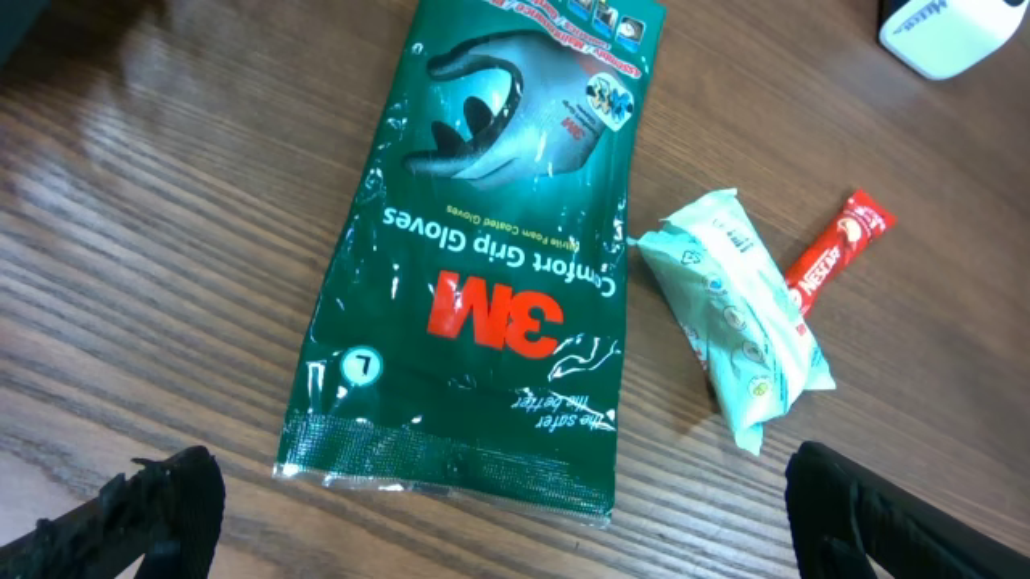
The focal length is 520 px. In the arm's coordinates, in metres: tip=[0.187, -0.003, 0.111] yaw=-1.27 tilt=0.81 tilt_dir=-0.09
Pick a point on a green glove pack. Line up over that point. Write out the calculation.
Green glove pack: at (456, 396)
Spot straight below the gripper: (397, 453)
Error right in the image ≈ 0.022 m
Error up in the image ≈ 0.023 m
Image right, in the arm's axes = (cos(yaw), sin(yaw)) = (cos(-1.27), sin(-1.27)) = (0.296, -0.955)
Image up, in the arm's axes = (-sin(yaw), cos(yaw)) = (0.955, 0.296)
Move = error right · image right + error up · image up = 0.022 · (0.296, -0.955) + 0.023 · (0.955, 0.296) = (0.028, -0.014) m
New position = tip + move = (0.187, -0.003) + (0.028, -0.014) = (0.215, -0.017) m
Length of the move = √(0.028² + (-0.014)²) = 0.031 m
Lined up before the move (within 0.02 m)? 0.031 ≥ 0.02, so no
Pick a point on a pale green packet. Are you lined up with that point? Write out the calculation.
Pale green packet: at (705, 254)
Spot straight below the gripper: (397, 453)
Error right in the image ≈ 0.139 m
Error up in the image ≈ 0.093 m
Image right, in the arm's axes = (cos(yaw), sin(yaw)) = (cos(-1.27), sin(-1.27)) = (0.296, -0.955)
Image up, in the arm's axes = (-sin(yaw), cos(yaw)) = (0.955, 0.296)
Move = error right · image right + error up · image up = 0.139 · (0.296, -0.955) + 0.093 · (0.955, 0.296) = (0.130, -0.105) m
New position = tip + move = (0.187, -0.003) + (0.130, -0.105) = (0.317, -0.108) m
Length of the move = √(0.130² + (-0.105)²) = 0.167 m
Lined up (within 0.02 m)? 0.167 ≥ 0.02, so no
